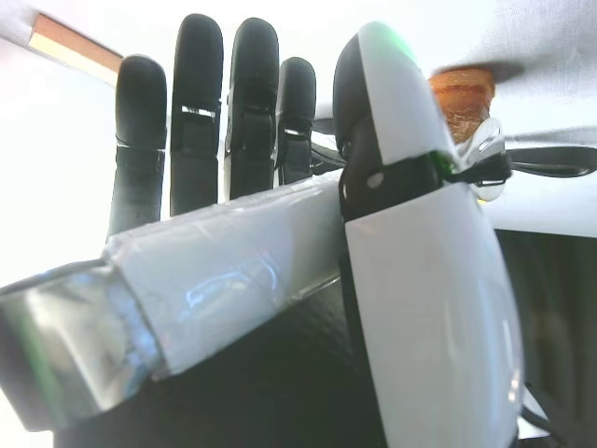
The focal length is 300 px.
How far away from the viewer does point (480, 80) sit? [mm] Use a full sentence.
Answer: Seen from the camera, point (480, 80) lies at a depth of 164 millimetres.
